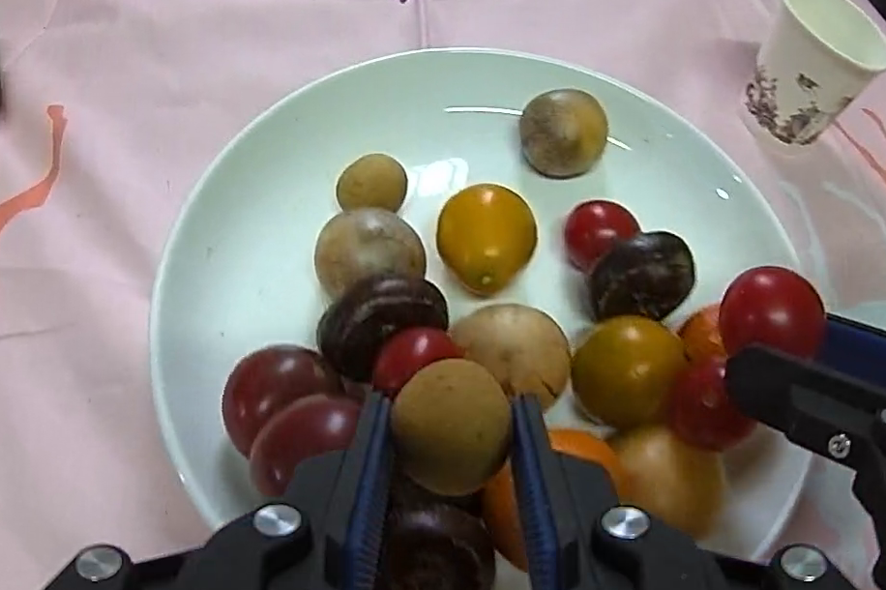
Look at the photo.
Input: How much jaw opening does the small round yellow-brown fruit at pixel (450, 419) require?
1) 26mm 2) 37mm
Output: 1
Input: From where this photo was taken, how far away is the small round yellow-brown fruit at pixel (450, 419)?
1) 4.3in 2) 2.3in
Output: 1
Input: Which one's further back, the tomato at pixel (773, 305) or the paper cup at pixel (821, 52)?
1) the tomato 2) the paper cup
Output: 2
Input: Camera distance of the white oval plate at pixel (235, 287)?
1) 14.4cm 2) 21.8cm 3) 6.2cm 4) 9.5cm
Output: 2
